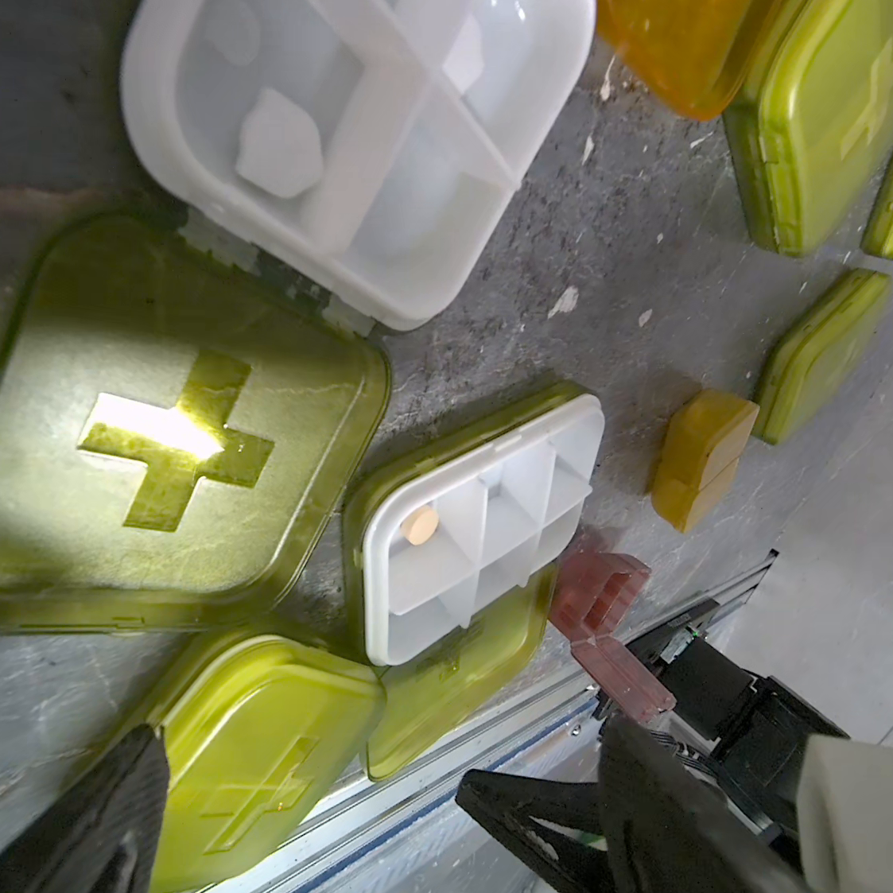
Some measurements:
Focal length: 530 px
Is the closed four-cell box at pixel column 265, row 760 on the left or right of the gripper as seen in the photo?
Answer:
Left
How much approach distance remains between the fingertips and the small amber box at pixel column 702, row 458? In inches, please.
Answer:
5.9 in
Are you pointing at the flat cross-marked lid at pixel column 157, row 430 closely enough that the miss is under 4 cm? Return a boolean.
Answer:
False
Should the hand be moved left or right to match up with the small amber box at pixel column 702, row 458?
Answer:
Right
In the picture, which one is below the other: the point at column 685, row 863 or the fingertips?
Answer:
The point at column 685, row 863
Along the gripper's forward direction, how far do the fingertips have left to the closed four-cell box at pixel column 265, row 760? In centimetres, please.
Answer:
2.6 cm
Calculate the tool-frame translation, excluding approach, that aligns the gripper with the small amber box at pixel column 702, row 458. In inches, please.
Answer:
5.7 in to the right, then 0.8 in down
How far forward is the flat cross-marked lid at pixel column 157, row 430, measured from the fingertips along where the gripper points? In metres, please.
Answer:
0.028 m
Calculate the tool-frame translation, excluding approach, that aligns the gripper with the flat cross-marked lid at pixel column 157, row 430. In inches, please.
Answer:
1.6 in to the left, then 1.9 in up
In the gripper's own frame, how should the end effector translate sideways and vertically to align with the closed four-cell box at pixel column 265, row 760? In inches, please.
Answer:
1.2 in to the left, then 1.5 in down
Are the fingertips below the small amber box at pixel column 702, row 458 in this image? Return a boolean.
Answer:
True
